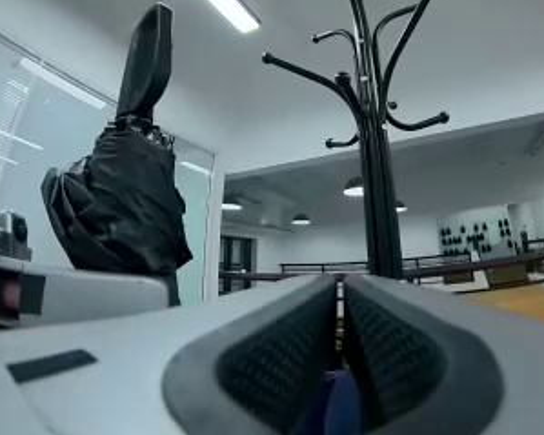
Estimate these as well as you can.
Find the umbrella and give the pixel. [124, 182]
Give a pixel on a coat rack, and its distance along the optical axis in m. [377, 141], 0.41 meters
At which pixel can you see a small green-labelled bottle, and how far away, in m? No small green-labelled bottle visible
